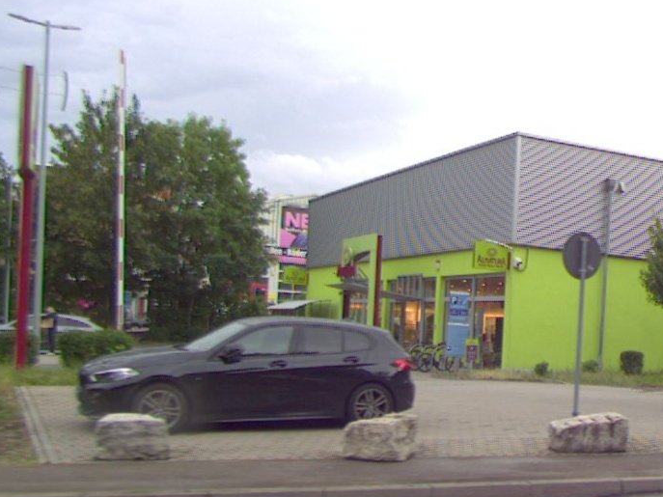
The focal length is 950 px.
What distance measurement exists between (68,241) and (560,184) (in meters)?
29.6

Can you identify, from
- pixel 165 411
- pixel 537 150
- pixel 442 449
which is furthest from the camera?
pixel 537 150

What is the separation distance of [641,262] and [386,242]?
39.7 feet

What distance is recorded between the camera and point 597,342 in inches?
1232

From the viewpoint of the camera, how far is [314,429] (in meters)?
12.1

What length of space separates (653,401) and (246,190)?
43279mm

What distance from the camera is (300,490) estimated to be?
29.0ft

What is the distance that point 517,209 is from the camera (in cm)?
3050

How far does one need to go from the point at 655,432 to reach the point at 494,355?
53.1ft

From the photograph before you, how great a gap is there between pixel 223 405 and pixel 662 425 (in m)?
6.11

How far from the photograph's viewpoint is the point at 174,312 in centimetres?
5657

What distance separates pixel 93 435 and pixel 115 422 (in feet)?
0.87

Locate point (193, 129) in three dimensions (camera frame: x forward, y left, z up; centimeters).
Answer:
(5471, 689, 590)

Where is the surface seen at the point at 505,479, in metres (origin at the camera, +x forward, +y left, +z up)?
(9.08, -1.66, -2.16)

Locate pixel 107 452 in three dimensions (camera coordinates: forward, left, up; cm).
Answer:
(1057, 224, -205)

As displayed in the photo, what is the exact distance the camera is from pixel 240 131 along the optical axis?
57.5m

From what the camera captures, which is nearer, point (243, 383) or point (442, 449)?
point (442, 449)

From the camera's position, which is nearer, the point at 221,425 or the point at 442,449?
the point at 442,449

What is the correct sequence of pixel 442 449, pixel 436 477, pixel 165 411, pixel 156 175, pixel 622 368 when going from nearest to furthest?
pixel 436 477, pixel 442 449, pixel 165 411, pixel 622 368, pixel 156 175

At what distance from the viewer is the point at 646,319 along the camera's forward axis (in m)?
32.0

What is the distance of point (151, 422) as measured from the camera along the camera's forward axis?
35.2ft

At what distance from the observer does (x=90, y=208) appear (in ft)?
169

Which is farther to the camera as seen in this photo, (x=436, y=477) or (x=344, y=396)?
(x=344, y=396)
